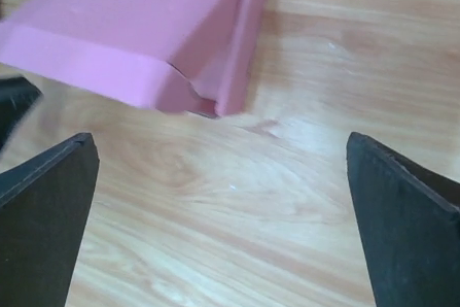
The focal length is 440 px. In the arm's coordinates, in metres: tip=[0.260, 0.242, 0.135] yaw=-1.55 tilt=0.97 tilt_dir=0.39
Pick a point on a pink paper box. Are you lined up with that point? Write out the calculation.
Pink paper box: at (139, 29)
Where the gripper would land if it went straight down: (311, 121)
Error right in the picture: about -0.066 m
Error up in the picture: about 0.049 m
Picture right, in the arm's axes = (cos(yaw), sin(yaw)) = (cos(-1.55), sin(-1.55)) = (0.021, -1.000)
Picture up, in the arm's axes = (-sin(yaw), cos(yaw)) = (1.000, 0.021)
Move = error right * picture right + error up * picture up = -0.066 * (0.021, -1.000) + 0.049 * (1.000, 0.021) = (0.048, 0.067) m
Goal = tip + move = (0.260, 0.242) + (0.048, 0.067) = (0.308, 0.309) m
Distance to move = sqrt(0.048^2 + 0.067^2) = 0.082 m
Lined up (within 0.02 m)? 0.082 >= 0.02, so no
